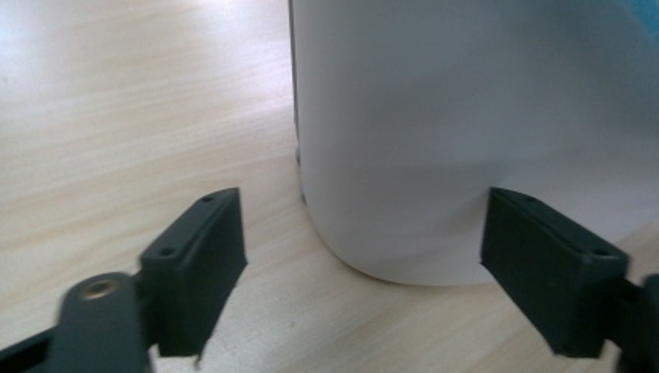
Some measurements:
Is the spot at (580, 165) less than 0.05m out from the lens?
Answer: no
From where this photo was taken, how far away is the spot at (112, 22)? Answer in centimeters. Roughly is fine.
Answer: 32cm
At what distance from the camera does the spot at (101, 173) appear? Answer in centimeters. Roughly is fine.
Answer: 21cm
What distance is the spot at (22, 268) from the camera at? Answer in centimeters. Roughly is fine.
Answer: 17cm
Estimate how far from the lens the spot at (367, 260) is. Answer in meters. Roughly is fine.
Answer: 0.17m
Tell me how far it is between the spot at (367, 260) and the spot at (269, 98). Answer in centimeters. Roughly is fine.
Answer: 16cm
